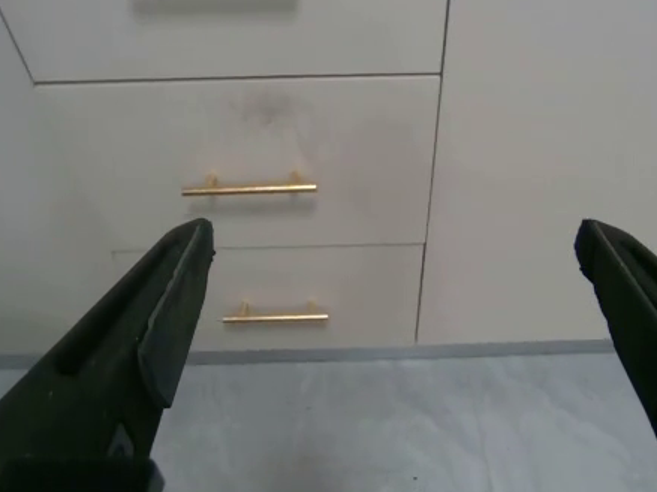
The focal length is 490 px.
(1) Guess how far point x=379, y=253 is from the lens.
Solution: From the lens, point x=379, y=253 is about 22.1 inches away.
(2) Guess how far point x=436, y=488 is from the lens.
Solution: From the lens, point x=436, y=488 is about 24.9 inches away.
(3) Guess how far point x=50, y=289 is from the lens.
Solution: From the lens, point x=50, y=289 is about 24.8 inches away.
